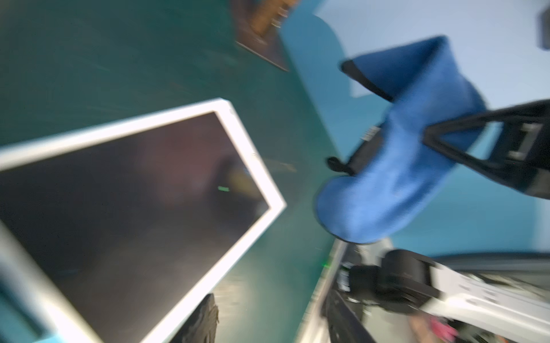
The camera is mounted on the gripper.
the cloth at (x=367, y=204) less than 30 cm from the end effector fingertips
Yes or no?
yes

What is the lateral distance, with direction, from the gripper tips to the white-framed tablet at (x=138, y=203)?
5 in to the left

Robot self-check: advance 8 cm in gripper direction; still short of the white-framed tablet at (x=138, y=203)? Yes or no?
yes

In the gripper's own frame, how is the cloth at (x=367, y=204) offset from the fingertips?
4 in to the right / 1 in down / 5 in forward

